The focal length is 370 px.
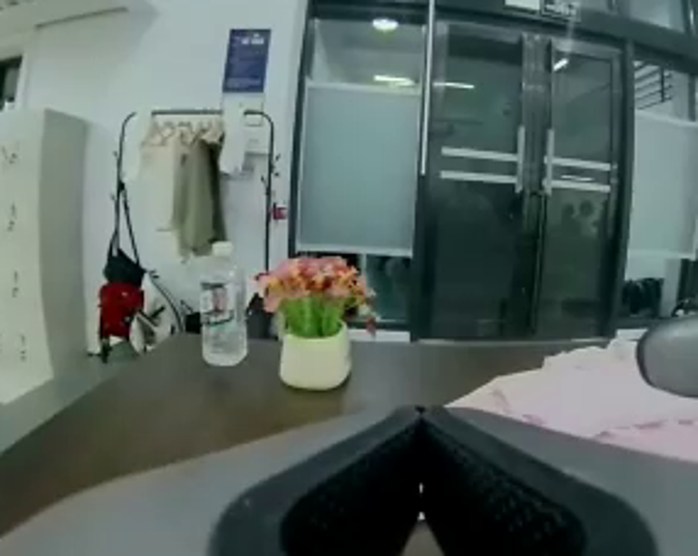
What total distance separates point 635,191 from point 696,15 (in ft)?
6.253

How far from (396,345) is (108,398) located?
48.3 centimetres

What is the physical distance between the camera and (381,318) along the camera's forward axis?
2837 mm

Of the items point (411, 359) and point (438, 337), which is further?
point (438, 337)

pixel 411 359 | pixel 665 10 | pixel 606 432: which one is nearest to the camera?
pixel 606 432

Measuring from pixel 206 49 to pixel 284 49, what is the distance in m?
0.556

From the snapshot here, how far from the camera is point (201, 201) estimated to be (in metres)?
1.985

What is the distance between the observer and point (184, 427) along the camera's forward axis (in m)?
0.444

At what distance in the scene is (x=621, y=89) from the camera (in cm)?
217.5

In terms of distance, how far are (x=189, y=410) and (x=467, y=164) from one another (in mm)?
2452

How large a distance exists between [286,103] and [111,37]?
1.531 metres

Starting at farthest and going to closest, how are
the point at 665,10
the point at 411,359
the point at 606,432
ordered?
the point at 665,10 → the point at 411,359 → the point at 606,432

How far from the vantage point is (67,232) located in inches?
93.39

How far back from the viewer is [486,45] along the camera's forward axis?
7.380ft

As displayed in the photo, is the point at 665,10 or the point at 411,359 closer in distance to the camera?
the point at 411,359

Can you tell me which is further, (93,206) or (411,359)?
(93,206)

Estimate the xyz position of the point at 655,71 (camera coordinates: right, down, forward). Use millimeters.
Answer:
(2568, -1708, 2158)

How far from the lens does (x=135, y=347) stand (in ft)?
6.960

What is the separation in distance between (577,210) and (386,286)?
1.583 meters

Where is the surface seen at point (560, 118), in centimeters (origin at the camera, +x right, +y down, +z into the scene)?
(156.5, -118.2, 230.1)

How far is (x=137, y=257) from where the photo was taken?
2406mm

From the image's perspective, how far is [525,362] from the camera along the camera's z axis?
61.1cm

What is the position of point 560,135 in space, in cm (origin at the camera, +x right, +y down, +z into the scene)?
(156.5, -105.1, 232.9)
